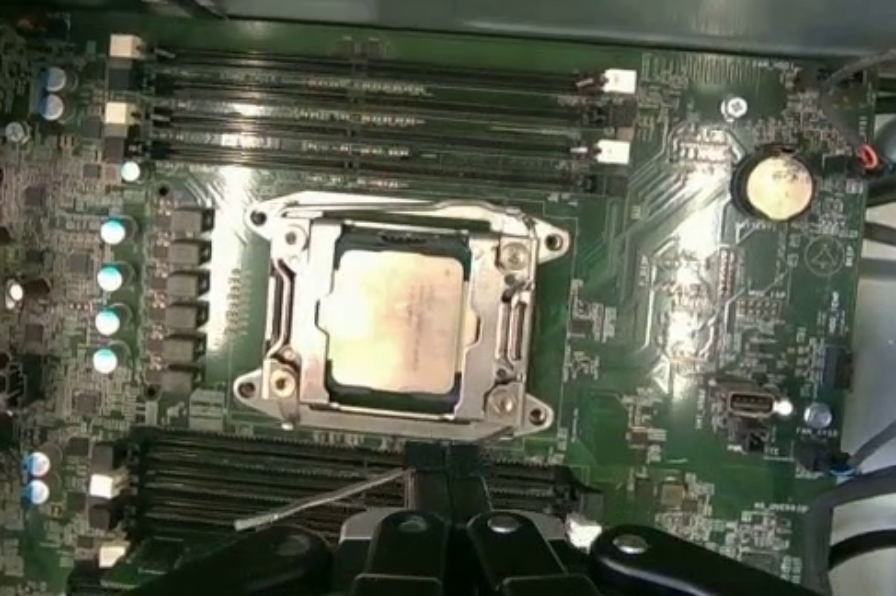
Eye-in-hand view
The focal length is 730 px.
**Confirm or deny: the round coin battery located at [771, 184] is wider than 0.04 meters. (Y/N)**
N

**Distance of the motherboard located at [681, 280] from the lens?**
about 0.232 meters

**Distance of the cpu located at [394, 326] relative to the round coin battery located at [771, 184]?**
about 0.125 meters

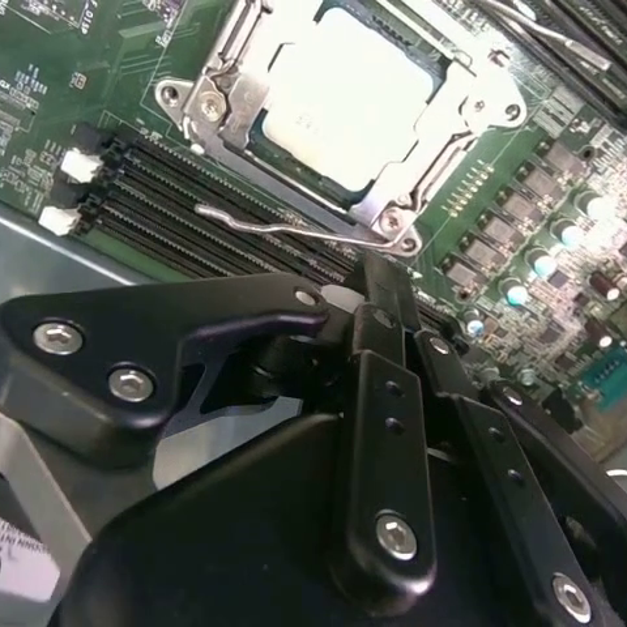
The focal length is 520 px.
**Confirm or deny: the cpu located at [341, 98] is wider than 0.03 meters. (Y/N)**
Y

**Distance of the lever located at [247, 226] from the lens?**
about 0.185 meters

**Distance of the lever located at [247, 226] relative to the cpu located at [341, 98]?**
about 0.055 meters

